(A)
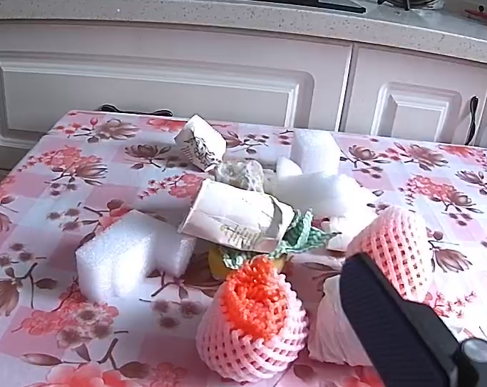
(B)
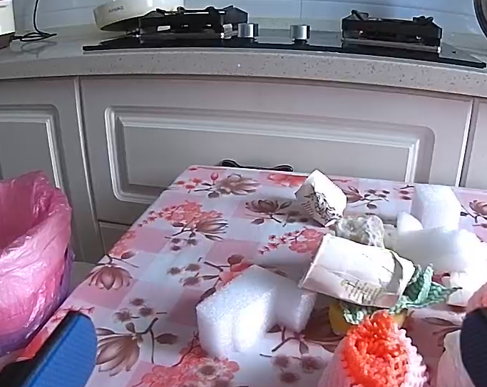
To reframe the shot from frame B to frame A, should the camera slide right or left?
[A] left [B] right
[B]

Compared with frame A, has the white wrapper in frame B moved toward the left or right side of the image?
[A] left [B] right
[B]

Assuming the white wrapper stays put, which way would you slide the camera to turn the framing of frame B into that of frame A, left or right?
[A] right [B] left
[A]

